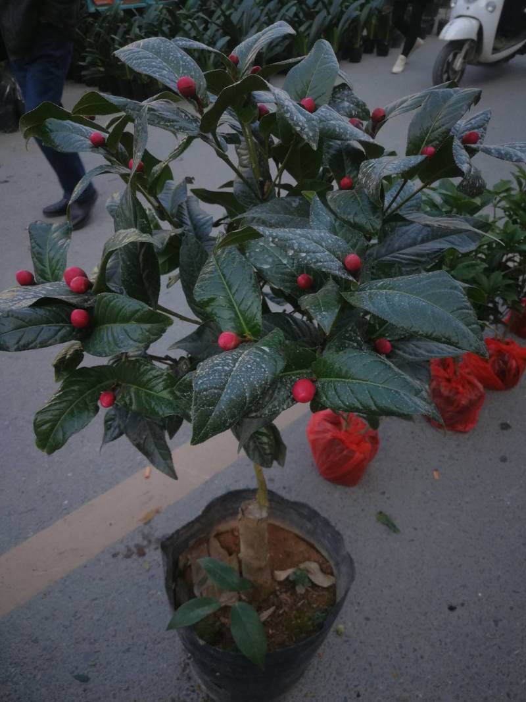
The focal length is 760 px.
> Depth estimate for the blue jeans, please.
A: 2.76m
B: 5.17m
A
